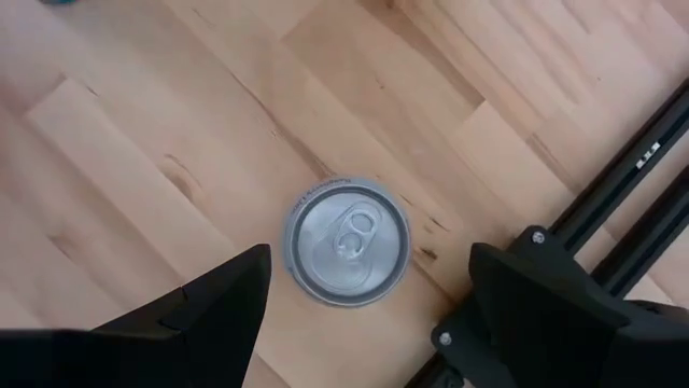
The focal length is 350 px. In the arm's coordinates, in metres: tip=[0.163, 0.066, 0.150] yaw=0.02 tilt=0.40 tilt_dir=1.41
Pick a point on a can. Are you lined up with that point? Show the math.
Can: at (348, 238)
Where the gripper would land: (359, 244)
Offset right in the image ≈ -0.004 m
Offset up in the image ≈ 0.002 m
Image right, in the arm's axes = (cos(yaw), sin(yaw)) = (cos(0.02), sin(0.02)) = (1.000, 0.020)
Image up, in the arm's axes = (-sin(yaw), cos(yaw)) = (-0.020, 1.000)
Move = offset right × image right + offset up × image up = -0.004 × (1.000, 0.020) + 0.002 × (-0.020, 1.000) = (-0.004, 0.002) m
Target = tip + move = (0.163, 0.066) + (-0.004, 0.002) = (0.159, 0.068) m
Distance to move = √((-0.004)² + 0.002²) = 0.004 m
Lined up (within 0.02 m)? 0.004 < 0.02, so yes
